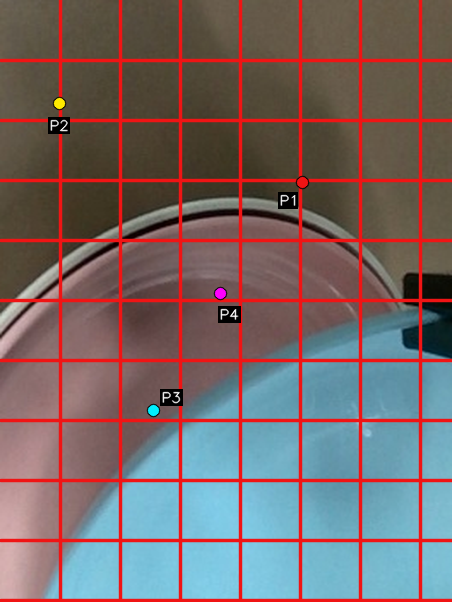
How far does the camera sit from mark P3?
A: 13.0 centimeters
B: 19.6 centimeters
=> B
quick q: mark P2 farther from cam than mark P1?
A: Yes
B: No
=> B
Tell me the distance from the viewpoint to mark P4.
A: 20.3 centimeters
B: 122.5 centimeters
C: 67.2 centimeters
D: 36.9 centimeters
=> A
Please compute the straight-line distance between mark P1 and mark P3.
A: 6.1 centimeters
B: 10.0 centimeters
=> B
